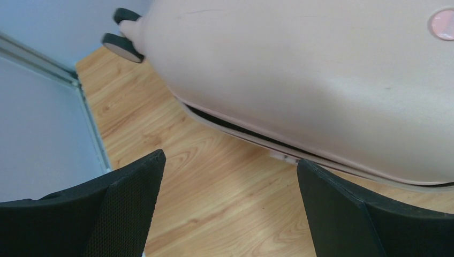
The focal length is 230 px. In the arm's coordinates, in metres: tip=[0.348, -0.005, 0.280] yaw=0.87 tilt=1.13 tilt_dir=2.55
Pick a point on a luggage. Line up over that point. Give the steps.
Luggage: pixel (321, 80)
Spot straight below the gripper: (266, 178)
Offset right in the image ~ 0.067 m
Offset up in the image ~ 0.070 m
Image right, in the arm's axes = (cos(yaw), sin(yaw)) = (cos(0.87), sin(0.87)) = (0.645, 0.764)
Image up, in the arm's axes = (-sin(yaw), cos(yaw)) = (-0.764, 0.645)
Move = offset right * image right + offset up * image up = 0.067 * (0.645, 0.764) + 0.070 * (-0.764, 0.645) = (-0.010, 0.096) m
Target = tip + move = (0.348, -0.005) + (-0.010, 0.096) = (0.338, 0.091) m
Distance to move = sqrt((-0.010)**2 + 0.096**2) = 0.097 m
Lined up before moving (within 0.02 m)? 0.097 >= 0.02, so no
